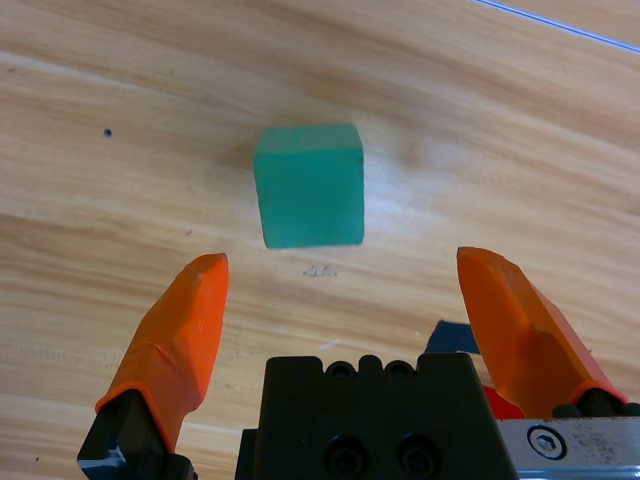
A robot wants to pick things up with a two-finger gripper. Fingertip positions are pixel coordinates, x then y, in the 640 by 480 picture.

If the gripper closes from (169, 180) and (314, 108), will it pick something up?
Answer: No

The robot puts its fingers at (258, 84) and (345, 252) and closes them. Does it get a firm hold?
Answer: Yes

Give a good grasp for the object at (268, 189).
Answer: [[241, 181], [382, 170]]

